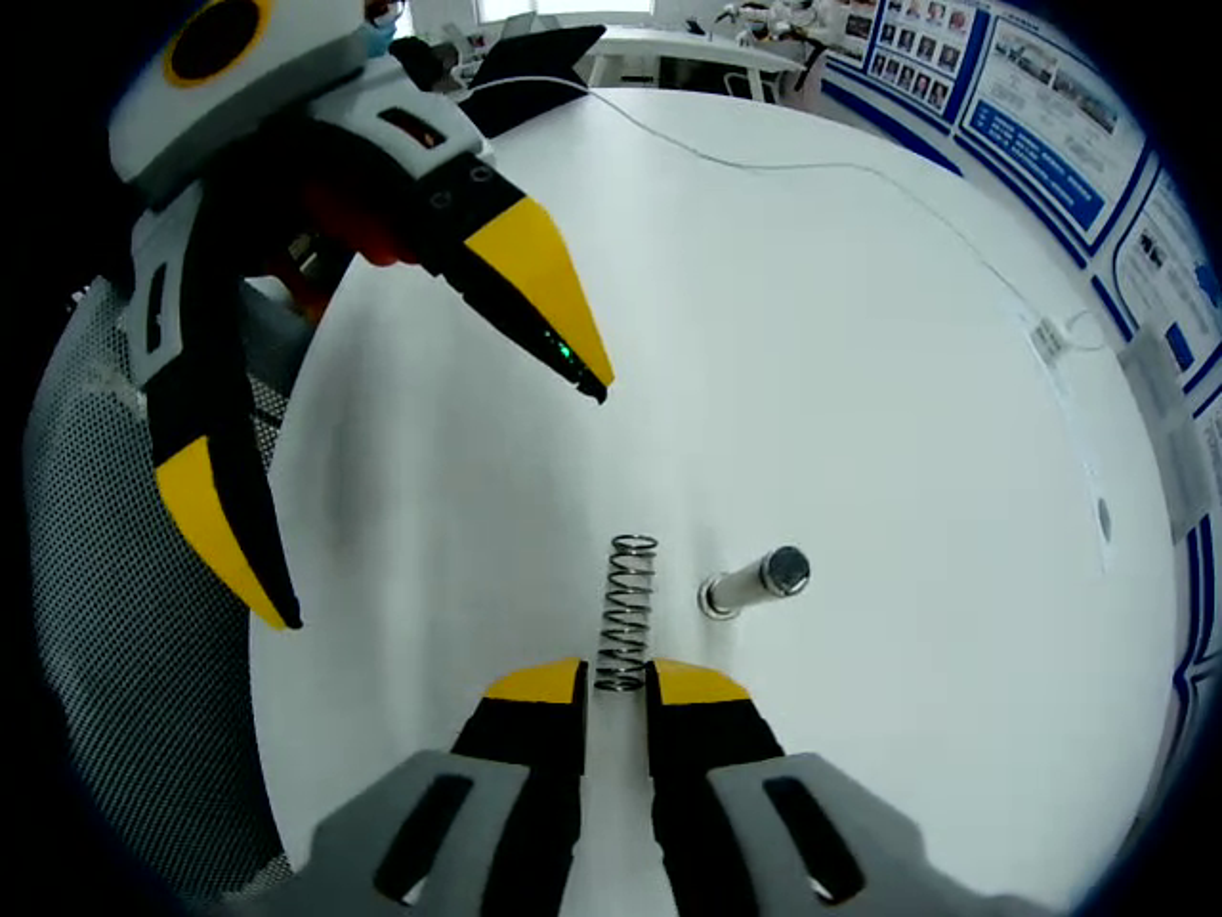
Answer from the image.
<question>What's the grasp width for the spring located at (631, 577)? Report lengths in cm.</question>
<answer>1.5</answer>
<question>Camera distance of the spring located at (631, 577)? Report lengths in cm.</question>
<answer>13.5</answer>
